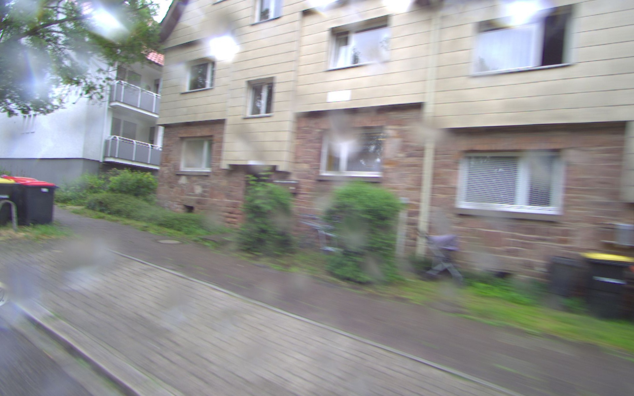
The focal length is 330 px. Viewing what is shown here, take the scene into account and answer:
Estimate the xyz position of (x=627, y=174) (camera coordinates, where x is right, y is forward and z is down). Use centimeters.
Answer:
(534, 563, -54)

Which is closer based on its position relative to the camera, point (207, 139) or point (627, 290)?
point (627, 290)

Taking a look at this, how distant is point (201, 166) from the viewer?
11.9 metres

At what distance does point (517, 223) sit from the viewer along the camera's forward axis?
6.44 meters

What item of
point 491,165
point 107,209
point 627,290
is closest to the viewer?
point 627,290

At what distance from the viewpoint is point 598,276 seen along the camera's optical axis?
5242 mm

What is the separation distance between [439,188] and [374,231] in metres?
2.26

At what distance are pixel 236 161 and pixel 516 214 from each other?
7423 mm

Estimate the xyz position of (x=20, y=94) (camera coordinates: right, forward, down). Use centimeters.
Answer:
(-741, 811, -269)

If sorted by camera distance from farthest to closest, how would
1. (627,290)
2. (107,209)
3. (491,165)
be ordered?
(107,209)
(491,165)
(627,290)

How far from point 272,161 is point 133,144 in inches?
436

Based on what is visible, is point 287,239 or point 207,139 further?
point 207,139

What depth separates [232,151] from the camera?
10041 mm

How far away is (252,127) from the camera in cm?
969

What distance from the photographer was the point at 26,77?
815cm

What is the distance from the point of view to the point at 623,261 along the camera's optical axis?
511 centimetres

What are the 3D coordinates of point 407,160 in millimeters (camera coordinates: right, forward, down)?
(2086, 7608, -1037)

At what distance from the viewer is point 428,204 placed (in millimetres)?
7308

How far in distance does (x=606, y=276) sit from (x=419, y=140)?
4.10 meters

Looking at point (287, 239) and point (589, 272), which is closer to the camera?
point (589, 272)

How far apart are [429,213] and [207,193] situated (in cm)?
727

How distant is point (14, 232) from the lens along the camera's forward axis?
668 centimetres

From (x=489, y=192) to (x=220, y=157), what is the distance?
26.2 feet
